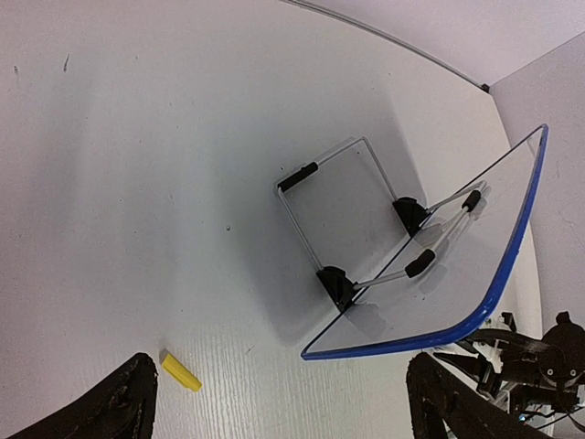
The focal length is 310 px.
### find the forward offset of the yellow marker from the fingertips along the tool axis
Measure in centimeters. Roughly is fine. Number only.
9

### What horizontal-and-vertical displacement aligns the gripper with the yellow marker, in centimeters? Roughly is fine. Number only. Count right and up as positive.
-9, -14

